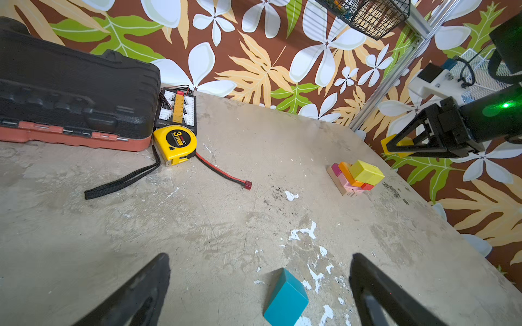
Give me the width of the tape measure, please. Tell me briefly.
The true width of the tape measure is 54 mm.
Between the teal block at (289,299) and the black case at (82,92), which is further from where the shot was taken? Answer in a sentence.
Comparing how far the black case at (82,92) and the teal block at (289,299) are from the camera, the farther is the black case.
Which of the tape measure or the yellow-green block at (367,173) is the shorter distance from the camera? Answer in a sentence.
When the tape measure and the yellow-green block at (367,173) are compared by distance to the camera, the closer is the tape measure.
